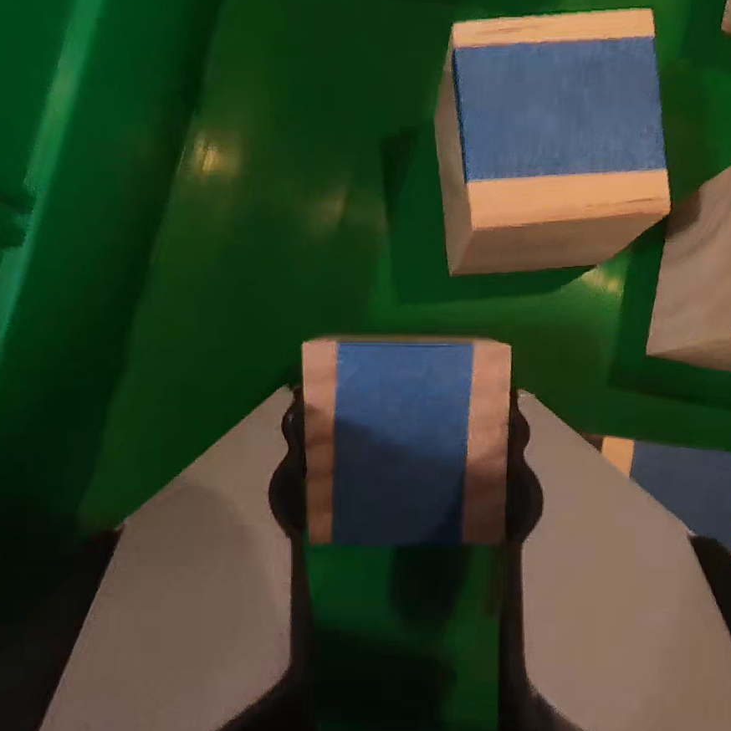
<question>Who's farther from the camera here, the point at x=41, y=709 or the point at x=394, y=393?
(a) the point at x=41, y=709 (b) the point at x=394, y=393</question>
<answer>b</answer>
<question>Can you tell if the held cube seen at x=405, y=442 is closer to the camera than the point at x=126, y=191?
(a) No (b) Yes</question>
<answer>b</answer>
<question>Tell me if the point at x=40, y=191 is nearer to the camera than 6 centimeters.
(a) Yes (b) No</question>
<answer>b</answer>
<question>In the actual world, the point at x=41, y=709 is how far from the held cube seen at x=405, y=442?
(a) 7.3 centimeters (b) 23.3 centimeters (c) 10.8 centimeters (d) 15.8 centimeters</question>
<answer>a</answer>
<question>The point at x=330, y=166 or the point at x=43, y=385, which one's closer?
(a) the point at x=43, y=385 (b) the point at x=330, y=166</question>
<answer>a</answer>
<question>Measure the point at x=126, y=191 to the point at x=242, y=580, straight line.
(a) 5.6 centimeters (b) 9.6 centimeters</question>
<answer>b</answer>
